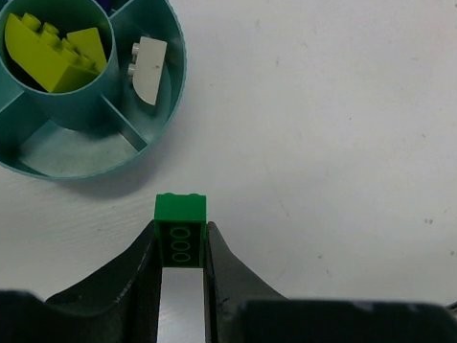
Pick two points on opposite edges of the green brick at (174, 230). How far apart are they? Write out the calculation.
Real size ≈ 1.7 cm
Edges: (155, 230), (205, 230)
Size in the image = 205 − 155 = 50 px
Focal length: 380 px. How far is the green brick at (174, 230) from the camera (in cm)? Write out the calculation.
Distance from the camera = focal length × real size ÷ size in the image = 380 × 1.7 ÷ 50 = 12.9 cm
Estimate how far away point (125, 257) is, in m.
0.105
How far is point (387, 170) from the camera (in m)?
0.359
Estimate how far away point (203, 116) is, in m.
0.333
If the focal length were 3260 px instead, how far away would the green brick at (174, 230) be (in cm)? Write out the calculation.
Distance from the camera = focal length × real size ÷ size in the image = 3260 × 1.7 ÷ 50 = 110.8 cm
